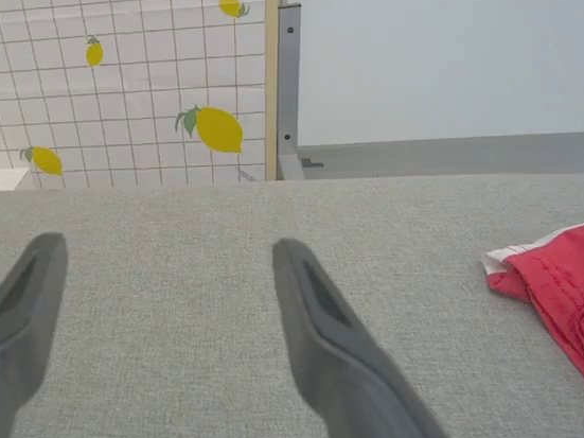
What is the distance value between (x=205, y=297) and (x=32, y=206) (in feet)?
0.649

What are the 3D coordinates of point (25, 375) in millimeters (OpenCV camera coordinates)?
(-41, 25, 75)

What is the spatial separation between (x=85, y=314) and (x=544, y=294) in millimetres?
250

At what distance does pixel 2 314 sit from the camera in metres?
0.078

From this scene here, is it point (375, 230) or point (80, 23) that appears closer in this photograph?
point (375, 230)

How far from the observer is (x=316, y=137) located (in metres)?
1.177

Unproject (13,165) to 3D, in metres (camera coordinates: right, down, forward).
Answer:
(-0.536, -0.103, 0.934)

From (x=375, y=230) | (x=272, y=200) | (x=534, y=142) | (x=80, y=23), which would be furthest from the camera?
(x=534, y=142)

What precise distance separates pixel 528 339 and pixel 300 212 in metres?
0.165

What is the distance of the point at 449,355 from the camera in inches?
11.50

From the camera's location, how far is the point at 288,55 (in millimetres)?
1043

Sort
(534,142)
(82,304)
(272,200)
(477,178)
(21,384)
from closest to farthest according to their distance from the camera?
1. (21,384)
2. (82,304)
3. (272,200)
4. (477,178)
5. (534,142)

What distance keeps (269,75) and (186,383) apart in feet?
2.336

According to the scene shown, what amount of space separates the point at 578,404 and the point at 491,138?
101.5 centimetres

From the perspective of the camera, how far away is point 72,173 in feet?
3.114

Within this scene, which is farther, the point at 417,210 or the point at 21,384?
the point at 417,210

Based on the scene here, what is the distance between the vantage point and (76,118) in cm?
89.6

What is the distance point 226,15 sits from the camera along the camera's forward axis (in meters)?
0.833

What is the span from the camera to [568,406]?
272 millimetres

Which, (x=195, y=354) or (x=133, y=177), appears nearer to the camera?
(x=195, y=354)

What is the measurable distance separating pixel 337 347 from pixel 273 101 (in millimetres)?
866

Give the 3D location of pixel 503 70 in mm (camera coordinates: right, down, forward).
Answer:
(398, -289, 1139)

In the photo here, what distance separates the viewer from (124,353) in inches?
10.76
